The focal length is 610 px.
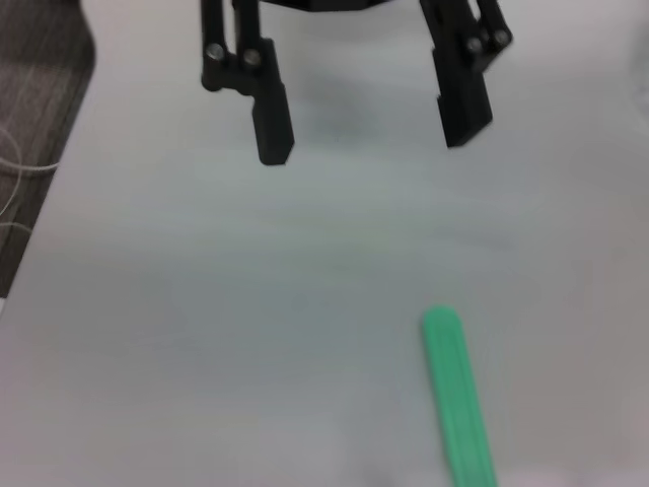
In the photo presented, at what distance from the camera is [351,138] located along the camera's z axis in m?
0.288

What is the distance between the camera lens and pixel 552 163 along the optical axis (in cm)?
28.3

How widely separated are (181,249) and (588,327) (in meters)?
0.171

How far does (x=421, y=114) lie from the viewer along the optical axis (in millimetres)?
295

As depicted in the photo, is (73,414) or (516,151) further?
(516,151)

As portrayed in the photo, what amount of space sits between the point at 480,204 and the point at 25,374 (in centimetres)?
19.9

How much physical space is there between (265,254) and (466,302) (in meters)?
0.087

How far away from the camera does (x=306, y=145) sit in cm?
28.6

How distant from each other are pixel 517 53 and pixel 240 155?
149 millimetres

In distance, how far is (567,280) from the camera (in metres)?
0.258

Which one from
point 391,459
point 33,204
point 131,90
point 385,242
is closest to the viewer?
point 391,459

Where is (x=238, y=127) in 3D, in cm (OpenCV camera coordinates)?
(-4.4, -5.5, 29.0)

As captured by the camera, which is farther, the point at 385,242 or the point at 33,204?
the point at 33,204

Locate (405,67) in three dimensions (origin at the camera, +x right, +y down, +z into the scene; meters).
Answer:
(0.037, -0.088, 0.307)

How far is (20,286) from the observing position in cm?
25.5

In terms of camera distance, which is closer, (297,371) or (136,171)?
(297,371)

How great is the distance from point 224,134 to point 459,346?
144mm

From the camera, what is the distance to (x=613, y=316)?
25.2 centimetres

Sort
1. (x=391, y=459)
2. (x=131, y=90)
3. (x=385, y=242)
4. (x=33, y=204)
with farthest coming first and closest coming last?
(x=33, y=204) > (x=131, y=90) > (x=385, y=242) > (x=391, y=459)

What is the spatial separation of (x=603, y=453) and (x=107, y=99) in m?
0.262

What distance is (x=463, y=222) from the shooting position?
0.884ft

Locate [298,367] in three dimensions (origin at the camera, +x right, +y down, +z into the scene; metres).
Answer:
(-0.013, 0.048, 0.242)

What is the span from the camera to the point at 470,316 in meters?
0.251
